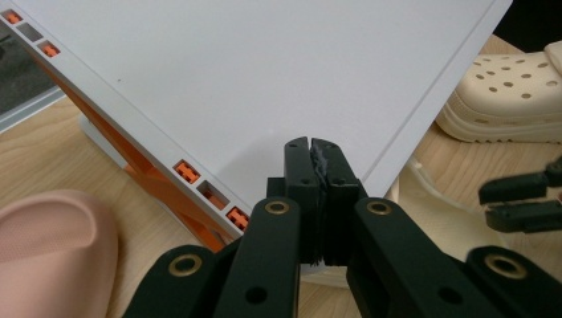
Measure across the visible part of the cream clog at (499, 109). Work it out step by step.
True size ≈ 10.1 cm
Edges: (499, 54), (499, 141)
Size in pixels = 141 - 54 = 87 px
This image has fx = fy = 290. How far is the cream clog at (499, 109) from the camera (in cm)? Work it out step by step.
Distance = focal length · true size / size in pixels = 290 · 10.1 / 87 = 33.7 cm
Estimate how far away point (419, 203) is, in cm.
30.4
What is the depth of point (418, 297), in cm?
4.8
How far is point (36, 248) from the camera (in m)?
0.227
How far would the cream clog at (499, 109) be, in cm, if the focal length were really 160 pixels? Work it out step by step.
Distance = focal length · true size / size in pixels = 160 · 10.1 / 87 = 18.6 cm
